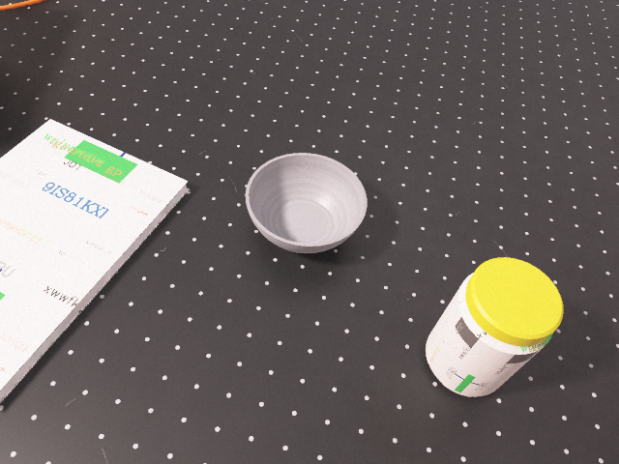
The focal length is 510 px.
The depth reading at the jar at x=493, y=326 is 32.4 cm.
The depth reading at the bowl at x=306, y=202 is 50.6 cm.
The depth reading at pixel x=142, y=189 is 48.6 cm.
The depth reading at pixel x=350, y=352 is 42.0 cm.
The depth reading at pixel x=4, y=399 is 37.5 cm.
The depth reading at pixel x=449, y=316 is 37.0 cm.
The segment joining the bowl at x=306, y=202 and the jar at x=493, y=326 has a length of 23.5 cm.
